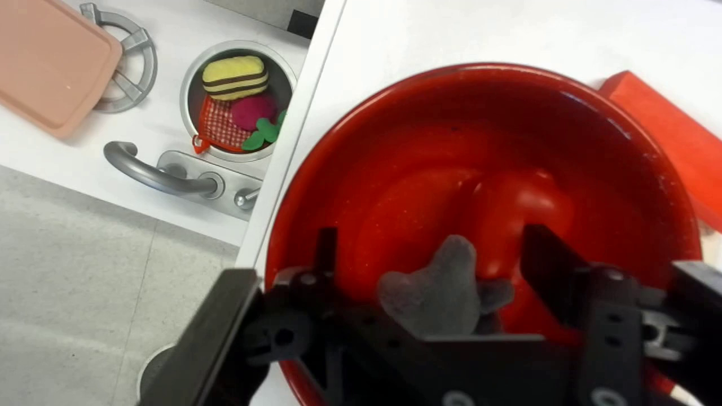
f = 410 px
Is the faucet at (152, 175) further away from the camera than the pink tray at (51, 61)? no
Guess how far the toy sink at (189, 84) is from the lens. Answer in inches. 22.5 in
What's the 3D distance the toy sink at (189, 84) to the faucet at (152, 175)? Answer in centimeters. 19.8 cm
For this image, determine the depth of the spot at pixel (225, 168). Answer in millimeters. 580 mm
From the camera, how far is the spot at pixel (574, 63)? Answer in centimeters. 20.7 cm
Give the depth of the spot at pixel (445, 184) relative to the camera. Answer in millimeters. 191 mm
